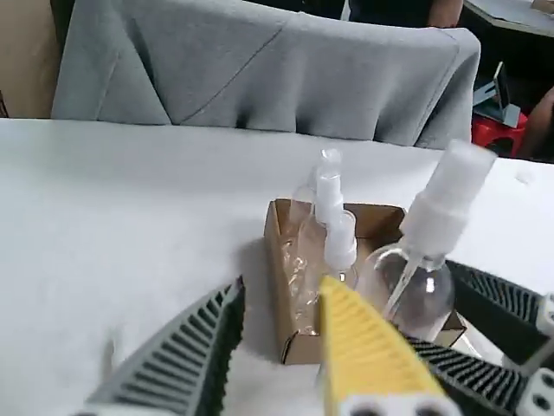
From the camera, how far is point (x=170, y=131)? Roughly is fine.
Around 53 cm.
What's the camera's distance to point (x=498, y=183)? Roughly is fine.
Around 57 cm.
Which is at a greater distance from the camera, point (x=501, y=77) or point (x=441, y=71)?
Point (x=501, y=77).
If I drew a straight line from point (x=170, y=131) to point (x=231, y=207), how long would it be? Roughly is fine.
Around 17 cm.
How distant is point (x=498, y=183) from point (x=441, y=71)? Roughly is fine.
Around 18 cm.
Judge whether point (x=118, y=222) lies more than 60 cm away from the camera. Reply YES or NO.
NO.
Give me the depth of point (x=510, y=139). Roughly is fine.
Around 148 cm.
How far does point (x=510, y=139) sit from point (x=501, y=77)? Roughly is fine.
Around 23 cm.
